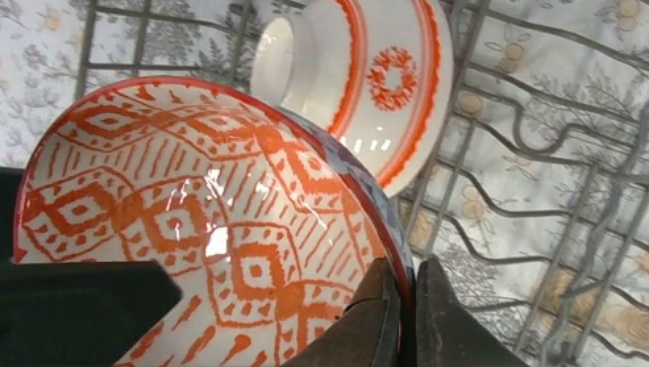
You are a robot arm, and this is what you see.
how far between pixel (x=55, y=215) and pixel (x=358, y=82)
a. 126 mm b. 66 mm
a
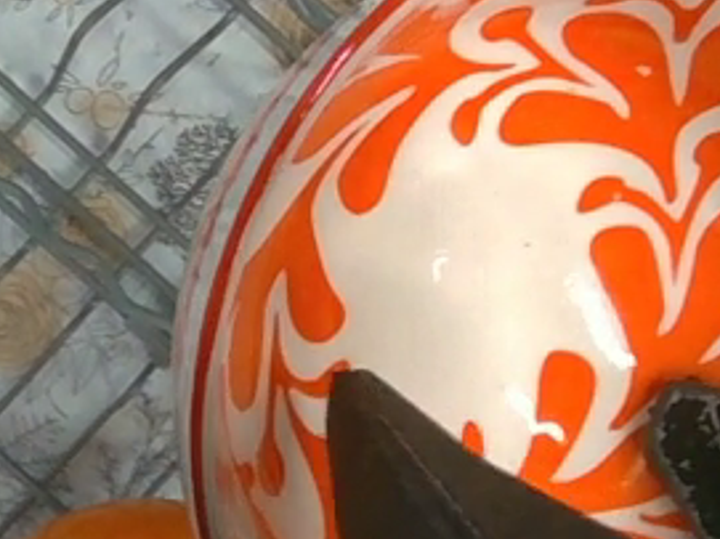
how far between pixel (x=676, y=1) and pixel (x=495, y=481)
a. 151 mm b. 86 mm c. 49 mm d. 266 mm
b
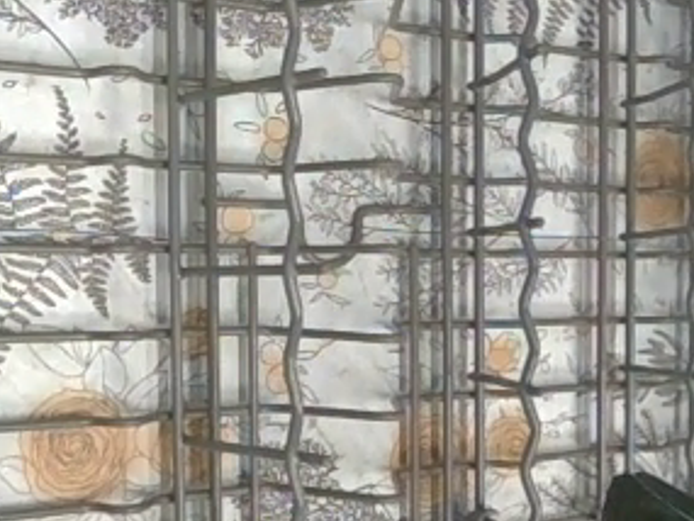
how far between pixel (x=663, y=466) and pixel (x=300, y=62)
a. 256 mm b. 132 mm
a
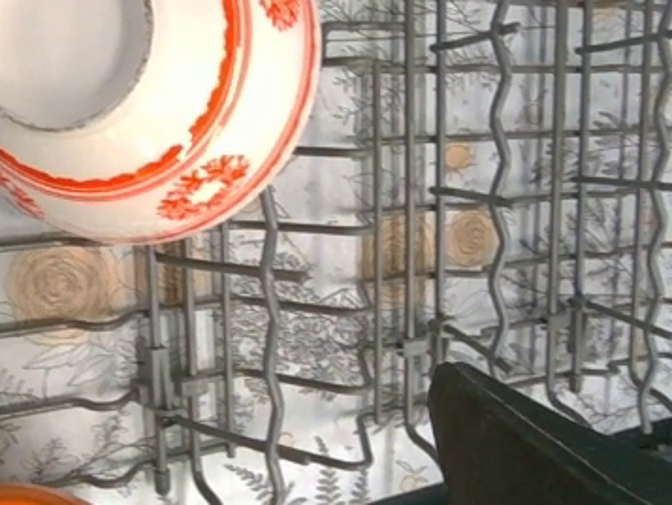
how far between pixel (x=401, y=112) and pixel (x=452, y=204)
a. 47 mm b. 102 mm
a
